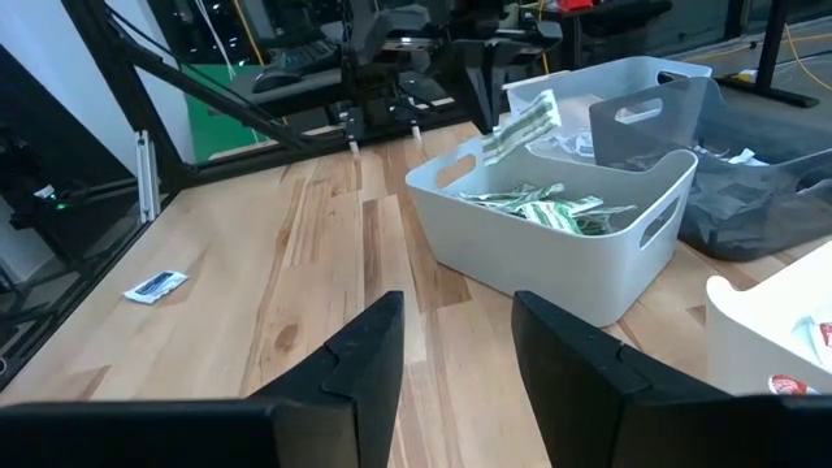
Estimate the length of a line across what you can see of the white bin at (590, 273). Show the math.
Real span ≈ 19.8 cm
Edge pixels: (421, 224), (675, 240)
Span in the image = √((675 − 421)² + (240 − 224)²) = 255 px
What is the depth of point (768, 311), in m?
0.228
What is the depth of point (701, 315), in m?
0.283
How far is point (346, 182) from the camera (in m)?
0.613
